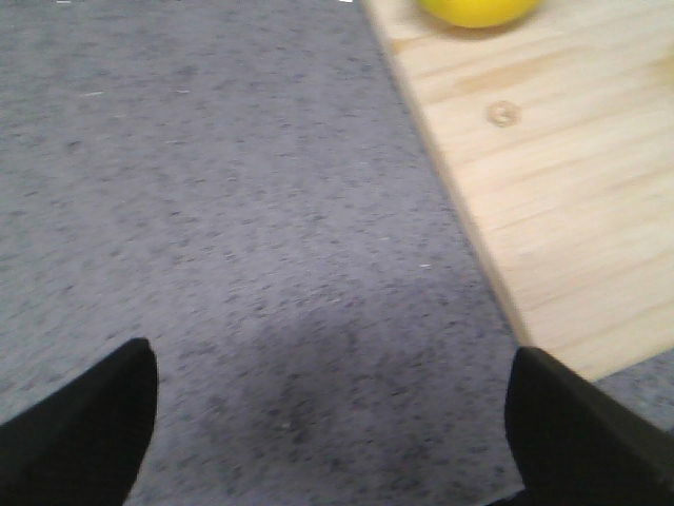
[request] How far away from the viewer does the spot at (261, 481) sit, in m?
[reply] 0.217 m.
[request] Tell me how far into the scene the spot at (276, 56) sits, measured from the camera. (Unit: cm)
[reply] 31.0 cm or so.
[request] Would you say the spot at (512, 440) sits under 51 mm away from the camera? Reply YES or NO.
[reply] NO.
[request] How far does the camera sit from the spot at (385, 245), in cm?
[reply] Approximately 26.2 cm.
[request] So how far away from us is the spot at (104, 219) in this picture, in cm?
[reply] That's 26.4 cm.
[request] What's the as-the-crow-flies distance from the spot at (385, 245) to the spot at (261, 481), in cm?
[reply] Best guess: 12.0 cm.
